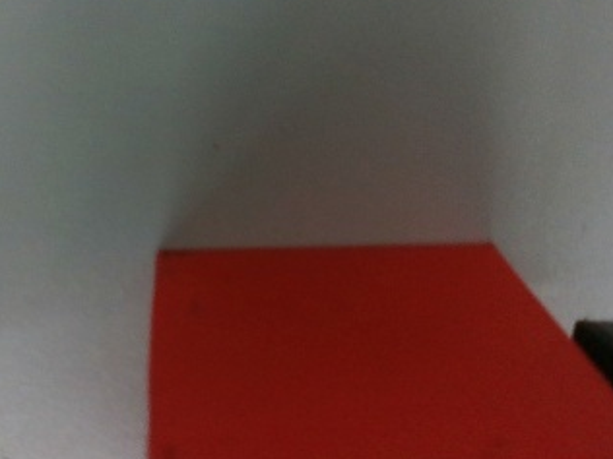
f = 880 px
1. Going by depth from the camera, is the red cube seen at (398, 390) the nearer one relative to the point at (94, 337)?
Yes.
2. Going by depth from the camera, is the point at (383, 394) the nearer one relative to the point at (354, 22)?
Yes.
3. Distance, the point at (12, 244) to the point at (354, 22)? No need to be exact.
2 in.
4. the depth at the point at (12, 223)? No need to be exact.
5 in.
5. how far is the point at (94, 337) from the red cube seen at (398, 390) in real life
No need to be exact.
2 in.
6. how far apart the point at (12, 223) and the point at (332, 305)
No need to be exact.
2 in.
